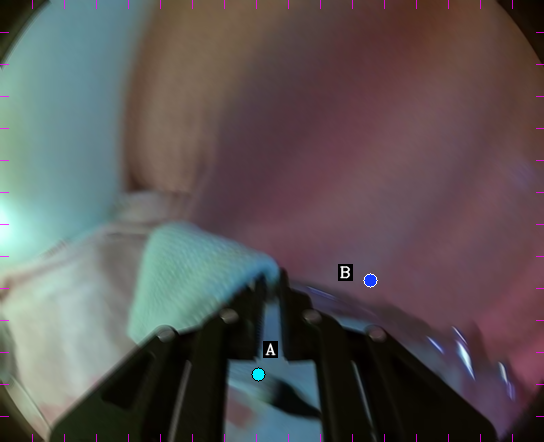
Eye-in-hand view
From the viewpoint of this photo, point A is 23.8 centimeters away.
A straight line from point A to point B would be 20.9 centimeters long.
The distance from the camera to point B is 27.3 centimeters.
